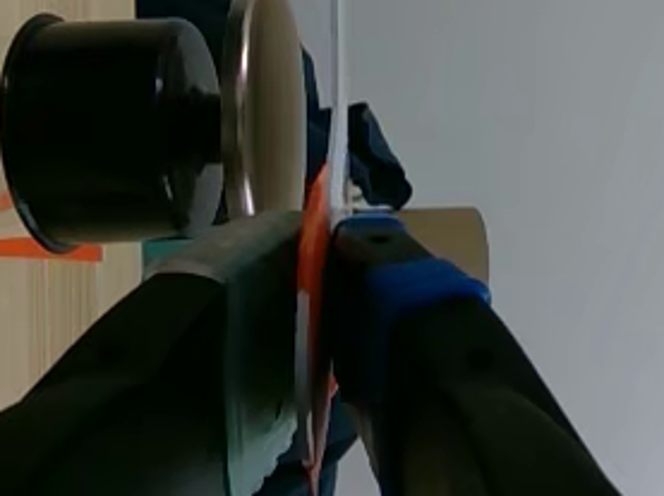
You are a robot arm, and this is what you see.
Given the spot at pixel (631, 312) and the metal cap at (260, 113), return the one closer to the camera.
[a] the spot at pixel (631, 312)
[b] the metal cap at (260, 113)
[b] the metal cap at (260, 113)
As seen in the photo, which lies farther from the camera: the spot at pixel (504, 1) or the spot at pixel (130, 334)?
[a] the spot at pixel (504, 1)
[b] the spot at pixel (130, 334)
[a] the spot at pixel (504, 1)
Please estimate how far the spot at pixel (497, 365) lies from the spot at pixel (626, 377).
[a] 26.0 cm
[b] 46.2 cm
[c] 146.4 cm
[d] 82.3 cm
[c] 146.4 cm
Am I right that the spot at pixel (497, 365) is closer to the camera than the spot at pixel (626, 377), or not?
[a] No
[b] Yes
[b] Yes
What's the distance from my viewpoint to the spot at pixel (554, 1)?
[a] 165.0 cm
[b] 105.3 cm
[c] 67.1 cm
[b] 105.3 cm
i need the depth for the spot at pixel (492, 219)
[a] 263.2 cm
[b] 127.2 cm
[b] 127.2 cm
